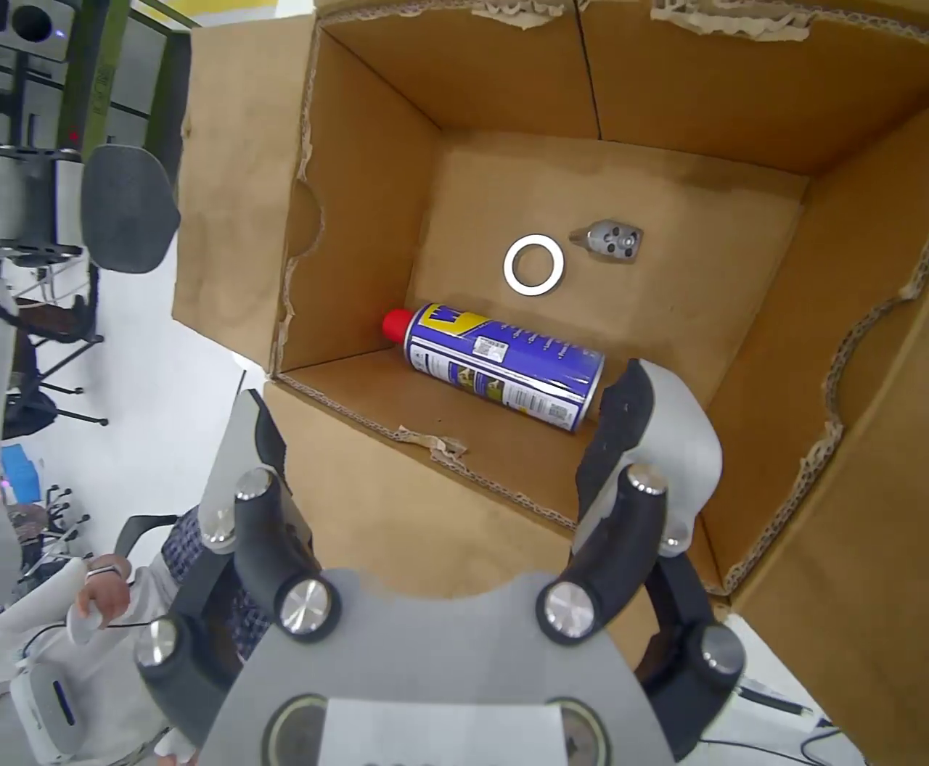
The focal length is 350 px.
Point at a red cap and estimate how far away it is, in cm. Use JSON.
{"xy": [395, 326], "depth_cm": 32.3}
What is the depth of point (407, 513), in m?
0.212
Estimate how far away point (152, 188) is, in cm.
16.3
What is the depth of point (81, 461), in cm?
229.9
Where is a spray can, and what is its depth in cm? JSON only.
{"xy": [540, 376], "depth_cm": 25.4}
